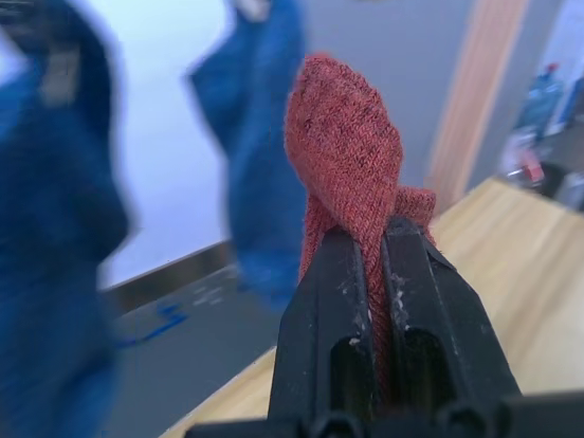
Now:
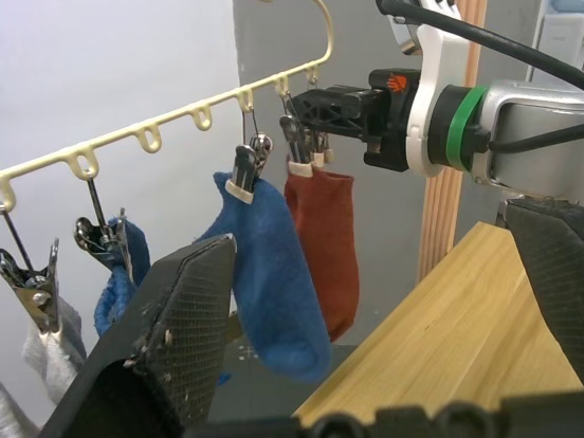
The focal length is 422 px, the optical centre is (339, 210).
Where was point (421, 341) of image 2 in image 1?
hidden
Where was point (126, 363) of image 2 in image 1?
on the gripper
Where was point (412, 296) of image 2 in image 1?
hidden
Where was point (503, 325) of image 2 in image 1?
[517, 293]
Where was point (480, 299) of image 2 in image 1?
[492, 261]
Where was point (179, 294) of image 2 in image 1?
on the gripper
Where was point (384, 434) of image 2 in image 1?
on the gripper
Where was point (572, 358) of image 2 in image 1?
on the gripper
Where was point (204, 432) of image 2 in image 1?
on the gripper
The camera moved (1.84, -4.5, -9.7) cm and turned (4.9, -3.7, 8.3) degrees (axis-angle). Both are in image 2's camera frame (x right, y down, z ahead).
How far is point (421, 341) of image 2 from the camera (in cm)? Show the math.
Same point in image 1: hidden, so can't triangulate
Estimated depth: about 44.8 cm
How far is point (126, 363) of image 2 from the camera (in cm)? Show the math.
Same point in image 1: it moves with the camera, so can't triangulate
Estimated depth: about 6.0 cm
